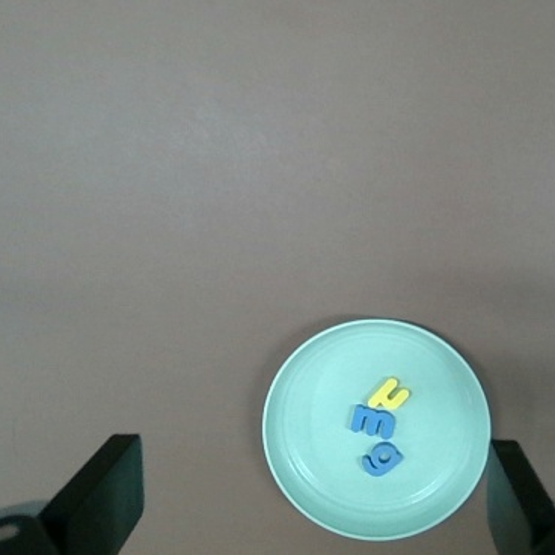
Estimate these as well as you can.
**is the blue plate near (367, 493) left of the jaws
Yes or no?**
No

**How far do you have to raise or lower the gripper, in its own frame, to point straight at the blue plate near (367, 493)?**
7.7 in down

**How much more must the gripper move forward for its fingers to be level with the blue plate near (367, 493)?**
Approx. 13.9 in

